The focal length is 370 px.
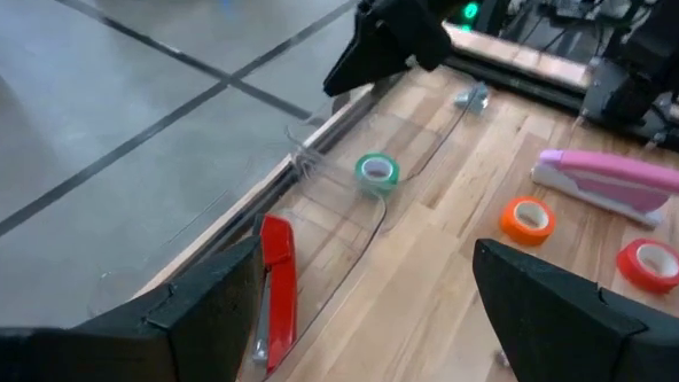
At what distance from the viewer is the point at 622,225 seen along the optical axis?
1.637ft

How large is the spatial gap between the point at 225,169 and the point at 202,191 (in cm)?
15.5

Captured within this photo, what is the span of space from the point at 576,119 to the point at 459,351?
48.4cm

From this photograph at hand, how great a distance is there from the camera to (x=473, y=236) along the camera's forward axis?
480 millimetres

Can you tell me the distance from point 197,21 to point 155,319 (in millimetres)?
3133

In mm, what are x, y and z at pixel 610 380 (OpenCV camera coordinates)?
(45, 32, 61)

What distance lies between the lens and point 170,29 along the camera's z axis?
2.643 metres

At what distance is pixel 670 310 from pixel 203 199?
1.543m

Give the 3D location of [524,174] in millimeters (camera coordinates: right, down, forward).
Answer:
(277, -24, 557)

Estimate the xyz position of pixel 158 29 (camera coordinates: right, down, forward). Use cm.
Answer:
(-129.2, -115.5, 263.7)

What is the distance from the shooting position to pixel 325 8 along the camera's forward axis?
2.907 m

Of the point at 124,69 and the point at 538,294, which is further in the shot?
the point at 124,69

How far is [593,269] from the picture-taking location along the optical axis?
1.488ft

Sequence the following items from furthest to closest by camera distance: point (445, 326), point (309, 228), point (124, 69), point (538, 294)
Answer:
point (124, 69)
point (309, 228)
point (445, 326)
point (538, 294)

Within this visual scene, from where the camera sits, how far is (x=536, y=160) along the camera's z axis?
57.8cm

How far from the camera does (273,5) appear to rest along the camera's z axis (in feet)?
9.651

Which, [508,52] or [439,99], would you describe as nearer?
[439,99]

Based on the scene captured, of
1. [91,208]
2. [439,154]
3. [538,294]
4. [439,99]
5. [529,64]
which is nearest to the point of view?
[538,294]

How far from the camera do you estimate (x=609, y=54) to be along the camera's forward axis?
748 mm

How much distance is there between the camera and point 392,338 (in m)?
0.391

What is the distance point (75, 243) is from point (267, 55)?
158.2 cm

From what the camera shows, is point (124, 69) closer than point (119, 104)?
No

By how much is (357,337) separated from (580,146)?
0.486 metres
